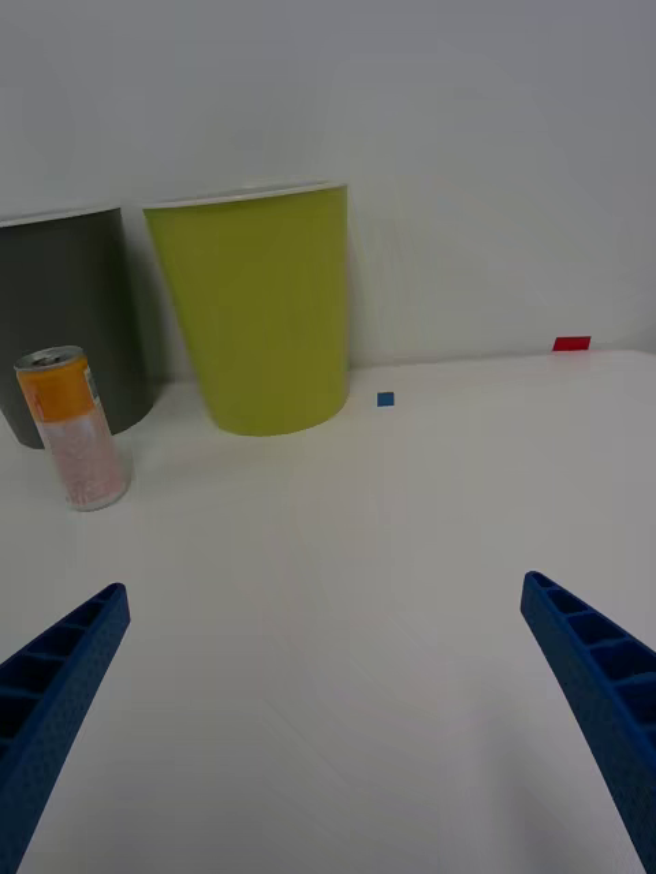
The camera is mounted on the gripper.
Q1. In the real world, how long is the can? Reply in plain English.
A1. 140 millimetres.

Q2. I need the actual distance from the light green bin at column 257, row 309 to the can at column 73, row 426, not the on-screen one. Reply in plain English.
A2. It's about 184 millimetres.

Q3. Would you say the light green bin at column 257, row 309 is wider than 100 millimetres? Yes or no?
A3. Yes.

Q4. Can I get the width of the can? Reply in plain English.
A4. That'd be about 50 millimetres.

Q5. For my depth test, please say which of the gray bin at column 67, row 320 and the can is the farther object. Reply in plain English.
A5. The gray bin sits farther back.

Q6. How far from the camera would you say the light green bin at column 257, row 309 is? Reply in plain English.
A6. Its depth is about 480 millimetres.

